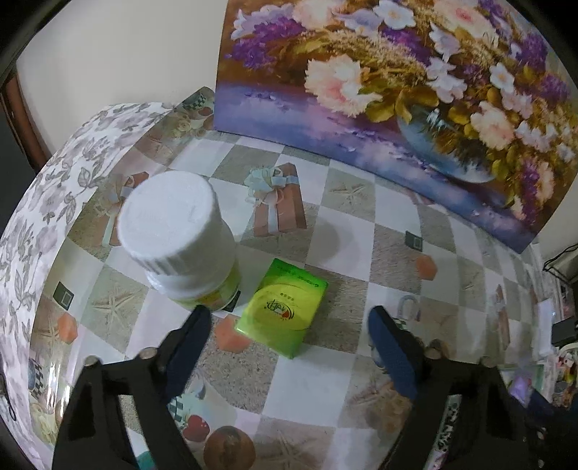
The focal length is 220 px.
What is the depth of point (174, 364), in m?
0.069
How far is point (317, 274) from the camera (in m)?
0.191
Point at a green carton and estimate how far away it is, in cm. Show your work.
Location: (285, 311)
Opposite edges: (254, 293), (311, 322)
Apparent span = √((311 − 254)² + (322 − 293)²) = 64 px
True span ≈ 4.6 cm
Depth = focal length × true span / apparent span = 220 × 4.6 / 64 = 15.8 cm
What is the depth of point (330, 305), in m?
0.180
